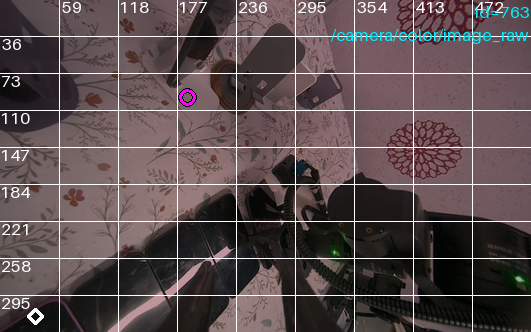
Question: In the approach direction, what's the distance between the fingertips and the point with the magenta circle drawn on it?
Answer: 235 mm

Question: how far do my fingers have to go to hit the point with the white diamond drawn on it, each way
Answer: left by 194 mm, down by 103 mm, forward by 33 mm

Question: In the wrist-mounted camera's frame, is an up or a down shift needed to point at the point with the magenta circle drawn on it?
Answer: up

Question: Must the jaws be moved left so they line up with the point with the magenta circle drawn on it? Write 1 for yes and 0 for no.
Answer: 1

